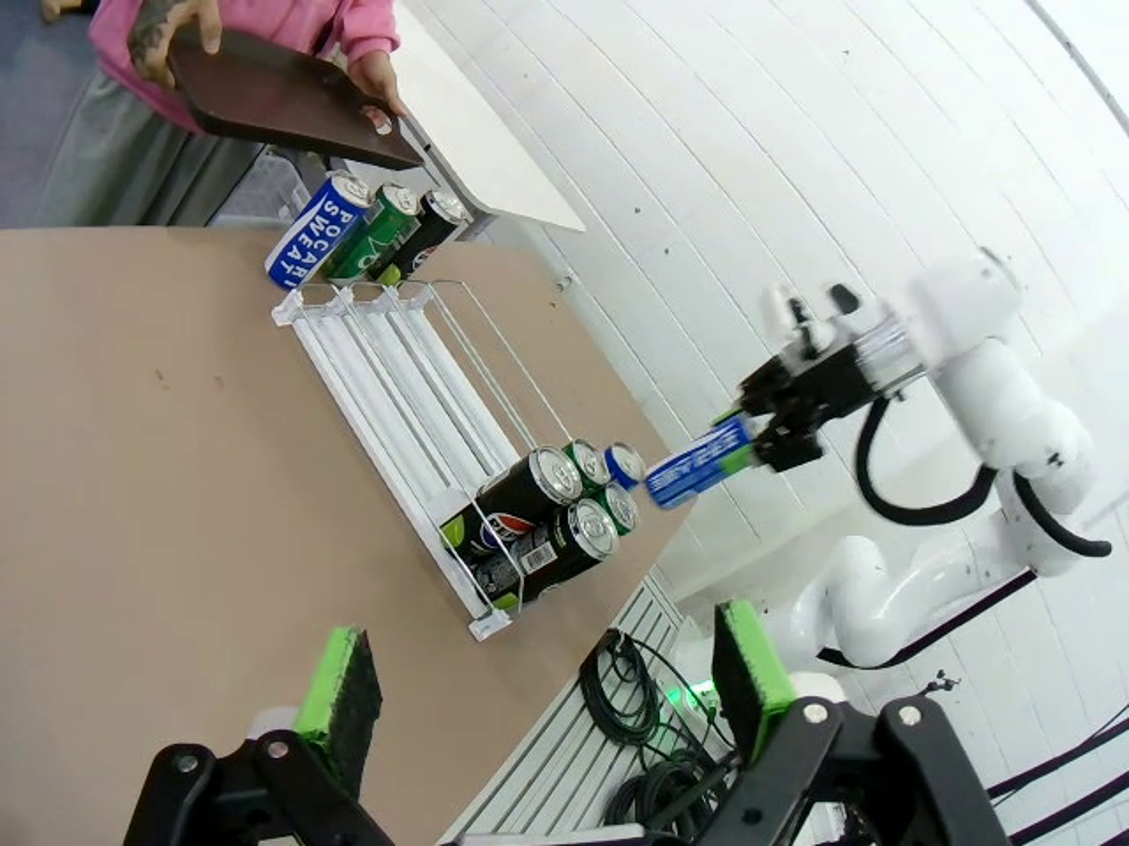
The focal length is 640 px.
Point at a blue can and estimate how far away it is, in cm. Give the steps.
Pixel: (718, 453)
Edges: (692, 445), (717, 483)
Size in pixels = √((717 - 692)² + (483 - 445)²) = 45 px
Physical size ≈ 4.8 cm
Depth = focal length × physical size / size in pixels = 640 × 4.8 / 45 = 68.3 cm
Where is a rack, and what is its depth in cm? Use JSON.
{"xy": [420, 418], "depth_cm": 67.1}
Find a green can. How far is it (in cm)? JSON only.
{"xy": [394, 210], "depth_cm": 63.0}
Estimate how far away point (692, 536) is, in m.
2.224
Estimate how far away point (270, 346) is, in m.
0.560
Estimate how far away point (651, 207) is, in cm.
207.6
